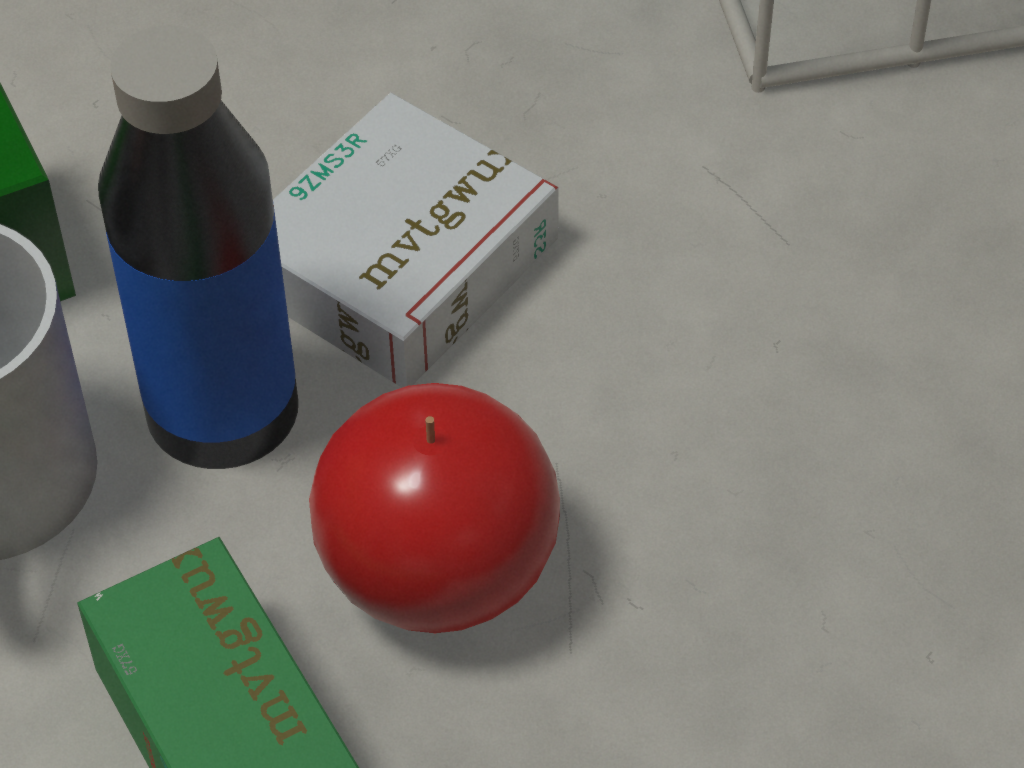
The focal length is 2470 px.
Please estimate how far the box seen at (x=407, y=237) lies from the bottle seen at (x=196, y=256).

12.2 centimeters

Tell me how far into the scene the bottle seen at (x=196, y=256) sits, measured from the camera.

72.3 centimeters

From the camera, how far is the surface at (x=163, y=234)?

71.6 centimeters

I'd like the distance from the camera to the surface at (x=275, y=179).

88.5 centimeters

